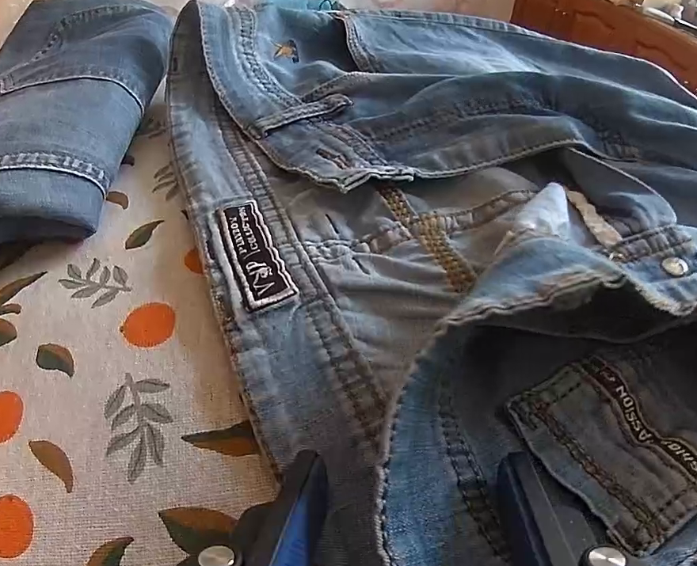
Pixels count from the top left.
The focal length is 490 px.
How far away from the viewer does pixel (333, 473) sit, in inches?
4.8 inches.
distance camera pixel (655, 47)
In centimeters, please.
129.9 centimeters.
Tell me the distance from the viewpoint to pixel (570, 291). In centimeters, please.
11.6 centimeters.
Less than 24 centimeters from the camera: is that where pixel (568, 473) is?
Yes.
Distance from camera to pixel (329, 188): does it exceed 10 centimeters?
Yes.
